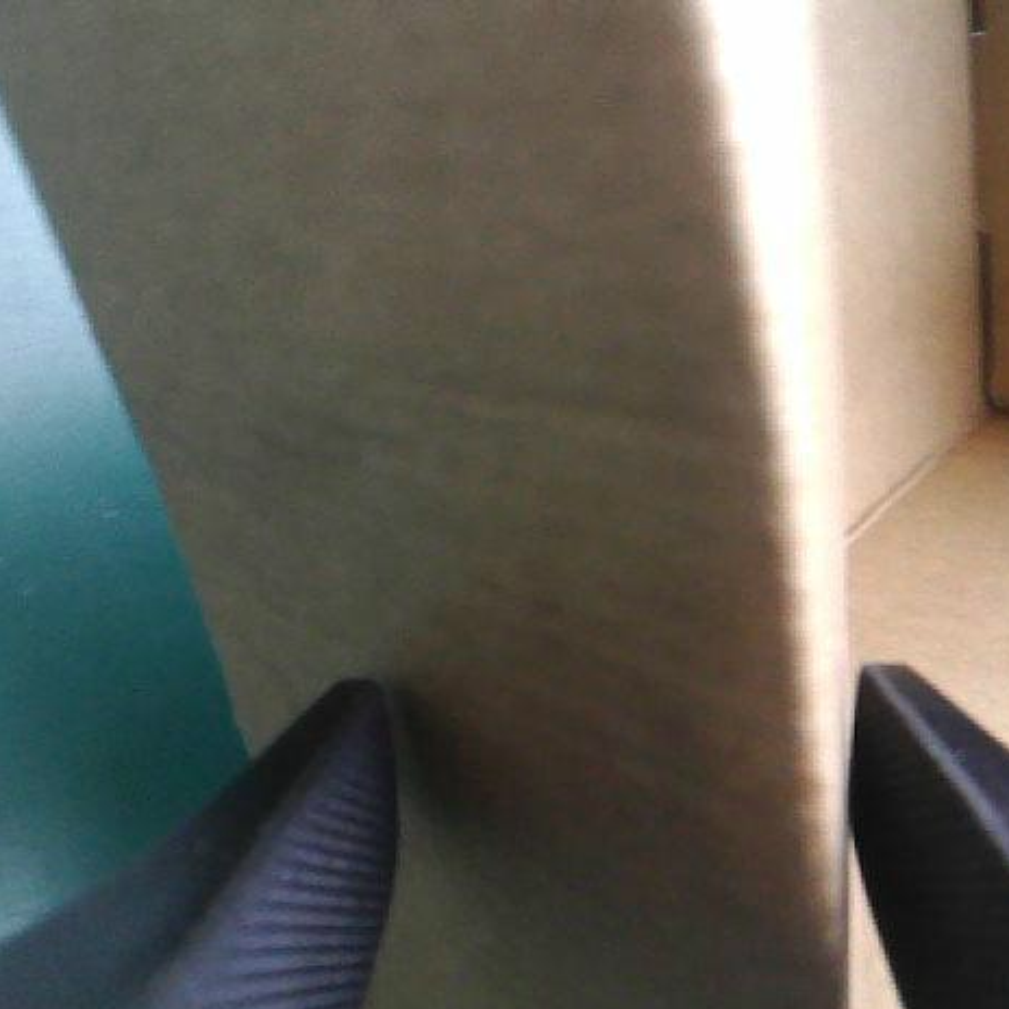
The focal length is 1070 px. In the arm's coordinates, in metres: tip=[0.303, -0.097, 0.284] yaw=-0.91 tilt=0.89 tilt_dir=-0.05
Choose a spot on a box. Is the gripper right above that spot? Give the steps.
Box: pixel (490, 392)
Spot straight below the gripper: (104, 771)
Offset right in the image ≈ -0.032 m (as if seen from straight overhead; perspective puts the point's pixel right of the landing spot)
Offset up in the image ≈ 0.029 m
Image right, in the arm's axes = (cos(yaw), sin(yaw)) = (cos(-0.91), sin(-0.91)) = (0.614, -0.790)
Image up, in the arm's axes = (-sin(yaw), cos(yaw)) = (0.790, 0.614)
Move = offset right * image right + offset up * image up = -0.032 * (0.614, -0.790) + 0.029 * (0.790, 0.614) = (0.003, 0.043) m
Goal = tip + move = (0.303, -0.097) + (0.003, 0.043) = (0.306, -0.054) m
Distance to move = sqrt(0.003^2 + 0.043^2) = 0.043 m
Lined up (within 0.02 m)? 0.043 >= 0.02, so no
